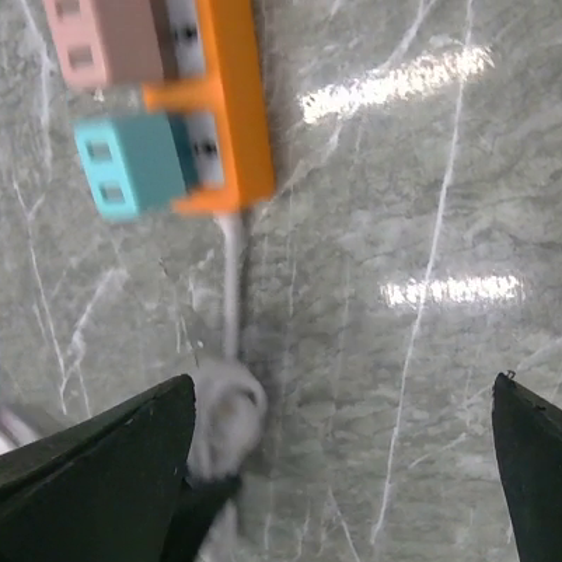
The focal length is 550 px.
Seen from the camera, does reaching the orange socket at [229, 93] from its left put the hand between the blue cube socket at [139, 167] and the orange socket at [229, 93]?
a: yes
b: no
a
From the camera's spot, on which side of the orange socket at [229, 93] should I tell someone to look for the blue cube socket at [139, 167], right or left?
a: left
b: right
a
